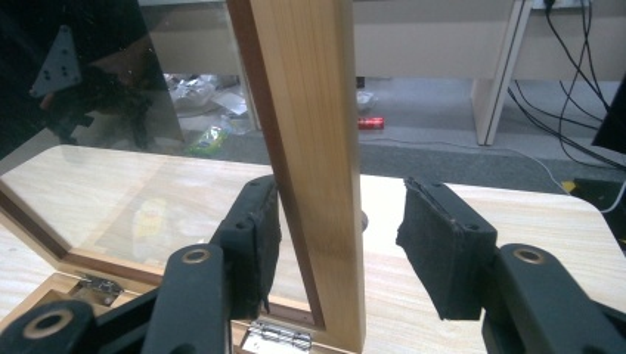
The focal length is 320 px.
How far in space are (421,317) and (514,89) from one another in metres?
2.020

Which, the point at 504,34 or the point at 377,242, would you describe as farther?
the point at 504,34

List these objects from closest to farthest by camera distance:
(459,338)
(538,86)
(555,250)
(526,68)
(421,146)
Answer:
(459,338) → (555,250) → (526,68) → (421,146) → (538,86)

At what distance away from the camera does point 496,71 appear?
51.34 inches

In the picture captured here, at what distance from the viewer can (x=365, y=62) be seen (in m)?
1.445

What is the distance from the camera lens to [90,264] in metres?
0.233

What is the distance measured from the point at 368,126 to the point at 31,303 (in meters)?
1.614

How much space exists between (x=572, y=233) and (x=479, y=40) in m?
1.190

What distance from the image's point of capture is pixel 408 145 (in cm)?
158.7

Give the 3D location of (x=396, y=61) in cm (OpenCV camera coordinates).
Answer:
(36.8, -50.8, 140.4)

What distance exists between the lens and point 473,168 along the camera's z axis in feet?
4.593

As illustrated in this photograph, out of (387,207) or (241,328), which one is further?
(387,207)

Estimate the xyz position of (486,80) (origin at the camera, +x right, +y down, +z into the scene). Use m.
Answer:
(0.807, -0.449, 1.480)

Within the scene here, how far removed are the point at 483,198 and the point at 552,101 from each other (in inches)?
72.14

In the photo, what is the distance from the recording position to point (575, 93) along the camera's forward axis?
1.608m

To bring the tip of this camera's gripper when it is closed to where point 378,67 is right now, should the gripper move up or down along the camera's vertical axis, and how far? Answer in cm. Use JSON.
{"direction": "up", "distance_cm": 50.1}

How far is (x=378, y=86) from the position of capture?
6.986 ft

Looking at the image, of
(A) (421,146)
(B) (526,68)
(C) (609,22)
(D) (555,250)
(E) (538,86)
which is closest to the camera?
(D) (555,250)

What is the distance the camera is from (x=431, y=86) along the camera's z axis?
6.787 ft

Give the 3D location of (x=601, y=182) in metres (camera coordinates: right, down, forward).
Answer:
(1.153, 0.021, 1.271)

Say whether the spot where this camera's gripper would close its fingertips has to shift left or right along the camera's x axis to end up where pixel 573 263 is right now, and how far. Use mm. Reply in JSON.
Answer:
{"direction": "right", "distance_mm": 225}

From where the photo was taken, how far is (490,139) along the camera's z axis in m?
1.505

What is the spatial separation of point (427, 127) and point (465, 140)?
0.687 feet

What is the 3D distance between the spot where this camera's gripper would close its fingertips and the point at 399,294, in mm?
202

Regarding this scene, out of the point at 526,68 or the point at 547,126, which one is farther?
the point at 547,126

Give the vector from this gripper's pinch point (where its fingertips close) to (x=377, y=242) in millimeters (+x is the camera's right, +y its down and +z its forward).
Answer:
(57, 60, 213)

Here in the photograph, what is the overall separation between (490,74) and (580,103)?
66.5cm
